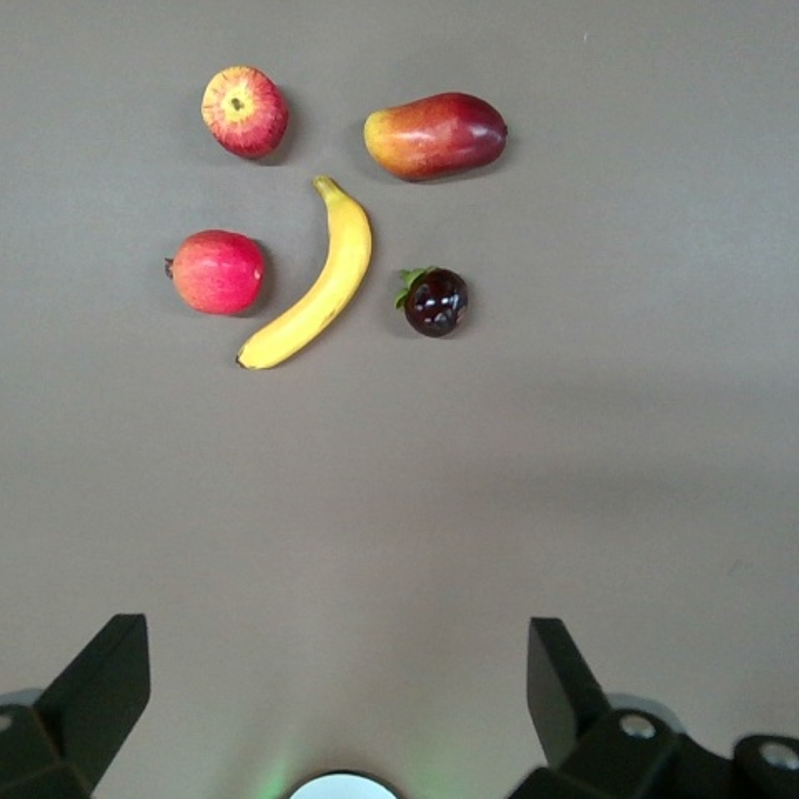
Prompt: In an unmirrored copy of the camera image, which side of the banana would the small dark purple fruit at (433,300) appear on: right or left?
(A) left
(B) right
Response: (B)

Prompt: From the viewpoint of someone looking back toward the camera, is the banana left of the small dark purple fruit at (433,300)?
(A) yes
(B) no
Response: (B)

